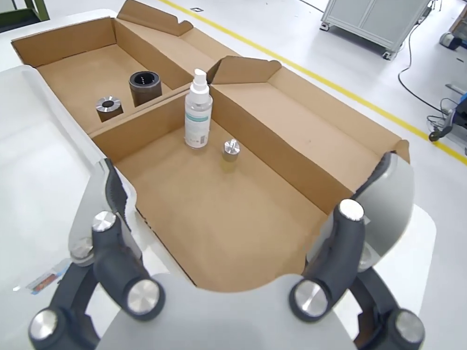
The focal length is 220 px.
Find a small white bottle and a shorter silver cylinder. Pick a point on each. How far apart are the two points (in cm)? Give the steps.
Small white bottle: at (198, 102), depth ≈ 31.1 cm
Shorter silver cylinder: at (108, 107), depth ≈ 36.7 cm
Offset in the image plane ≈ 15.7 cm
Depth offset = 36.7 - 31.1 = 5.6 cm
Distance = √(offset in the image plane² + depth offset²) = √(15.7² + 5.6²) = 16.7 cm
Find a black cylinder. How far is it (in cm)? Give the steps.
Pixel: (146, 85)
Opposite edges: (131, 90), (160, 84)
Span in pixels = √((160 - 131)² + (90 - 84)²) = 30 px
Actual span ≈ 4.8 cm
Distance = focal length × actual span / span in pixels = 220 × 4.8 / 30 = 35.2 cm
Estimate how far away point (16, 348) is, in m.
0.19
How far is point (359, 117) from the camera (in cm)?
47.2
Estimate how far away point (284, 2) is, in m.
3.02
